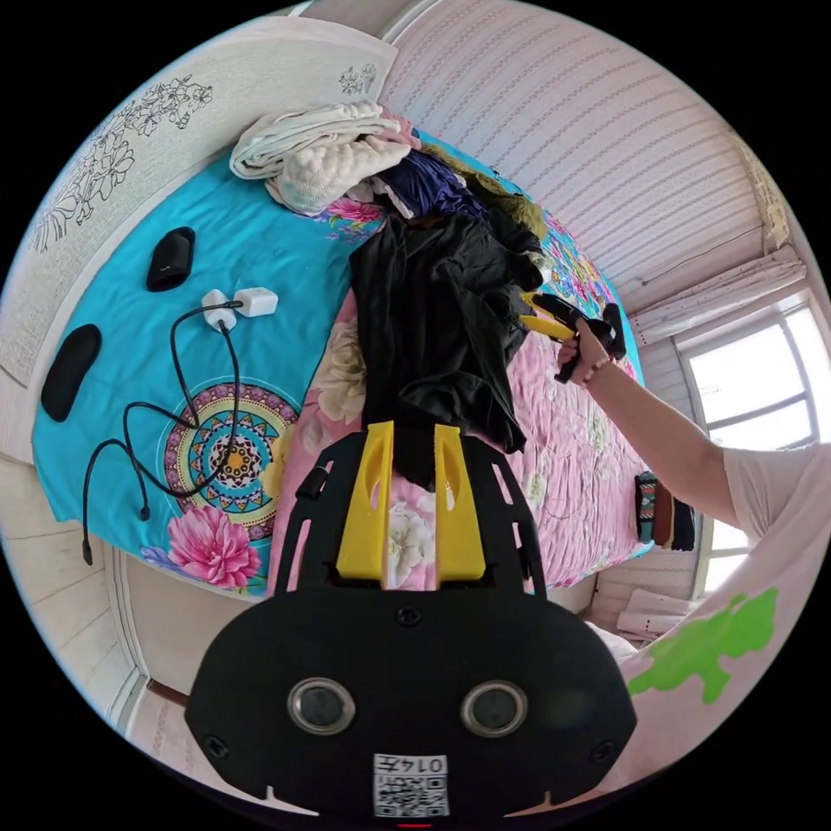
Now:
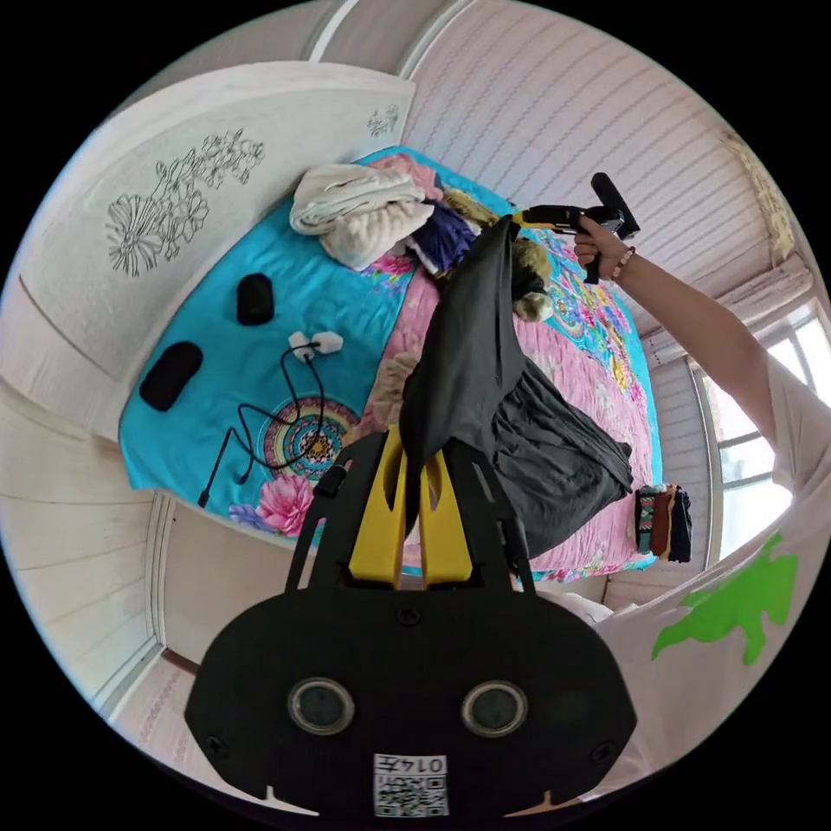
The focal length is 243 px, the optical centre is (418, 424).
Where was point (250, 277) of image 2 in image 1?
[172, 232]
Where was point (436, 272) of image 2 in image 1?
[412, 217]
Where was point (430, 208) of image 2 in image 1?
[407, 147]
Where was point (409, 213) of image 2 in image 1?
[379, 149]
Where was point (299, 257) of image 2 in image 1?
[236, 205]
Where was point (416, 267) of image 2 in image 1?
[387, 214]
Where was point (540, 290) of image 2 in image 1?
[537, 250]
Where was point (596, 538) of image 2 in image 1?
[604, 536]
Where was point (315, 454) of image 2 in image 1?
[233, 472]
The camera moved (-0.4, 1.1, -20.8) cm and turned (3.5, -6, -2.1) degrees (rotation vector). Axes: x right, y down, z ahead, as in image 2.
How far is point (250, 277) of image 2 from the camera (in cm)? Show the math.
Same point in image 1: (172, 232)
Lens distortion: too large to triangulate
Depth ~ 52.4 cm
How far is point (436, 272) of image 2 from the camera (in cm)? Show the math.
Same point in image 1: (412, 217)
Lens distortion: too large to triangulate
Depth ~ 75.0 cm
